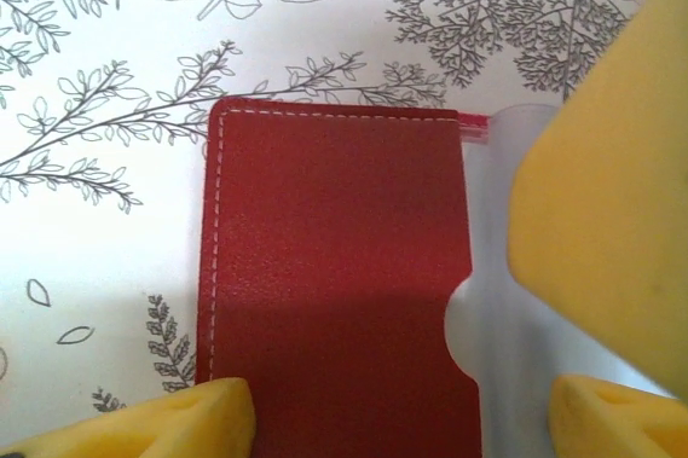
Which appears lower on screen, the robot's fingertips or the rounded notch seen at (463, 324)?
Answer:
the robot's fingertips
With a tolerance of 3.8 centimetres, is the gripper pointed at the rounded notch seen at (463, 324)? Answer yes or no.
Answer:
yes
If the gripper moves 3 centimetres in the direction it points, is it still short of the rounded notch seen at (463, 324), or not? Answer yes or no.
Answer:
no
